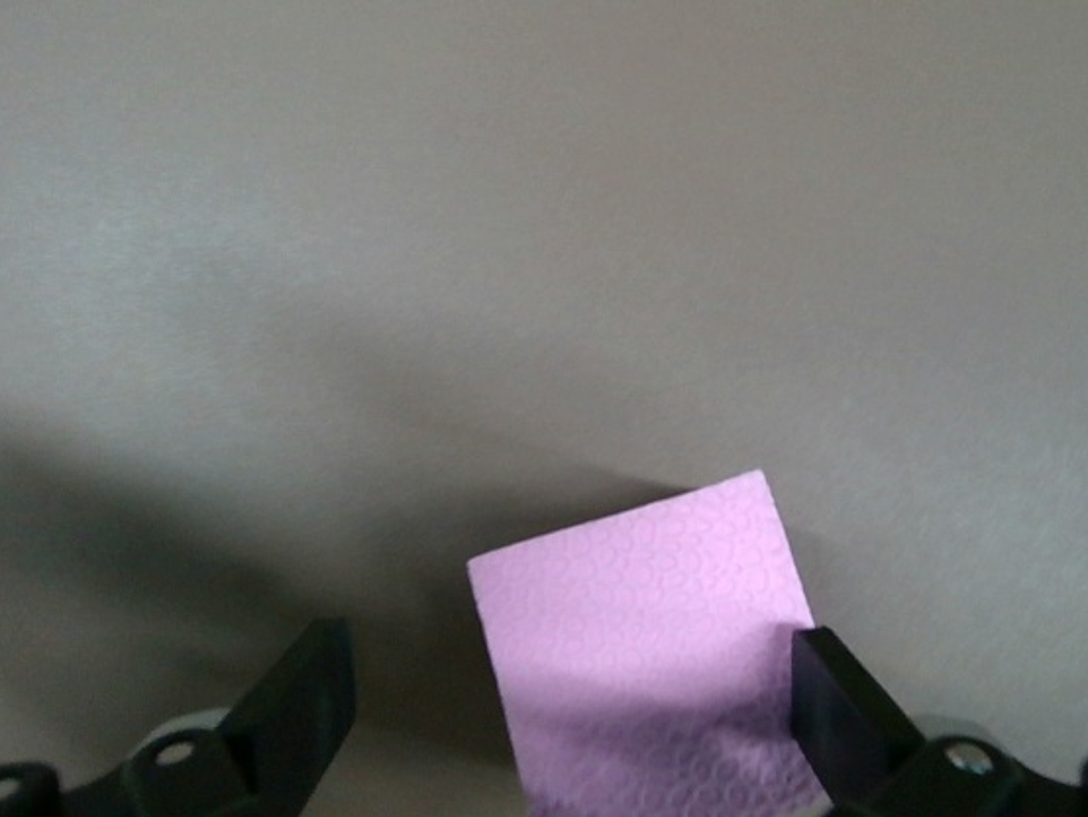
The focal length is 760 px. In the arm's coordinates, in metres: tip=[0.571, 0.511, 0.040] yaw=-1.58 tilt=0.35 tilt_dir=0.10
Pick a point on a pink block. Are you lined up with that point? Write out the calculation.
Pink block: at (637, 625)
Going straight down, the gripper lands at: (577, 625)
Gap right in the picture ≈ 0.013 m
Gap up in the picture ≈ 0.002 m
Picture right, in the arm's axes = (cos(yaw), sin(yaw)) = (cos(-1.58), sin(-1.58)) = (-0.009, -1.000)
Picture up, in the arm's axes = (-sin(yaw), cos(yaw)) = (1.000, -0.009)
Move = gap right × picture right + gap up × picture up = 0.013 × (-0.009, -1.000) + 0.002 × (1.000, -0.009) = (0.002, -0.013) m
Goal = tip + move = (0.571, 0.511) + (0.002, -0.013) = (0.573, 0.498) m
Length of the move = √(0.002² + (-0.013)²) = 0.013 m
Lined up (within 0.02 m)? 0.013 < 0.02, so yes
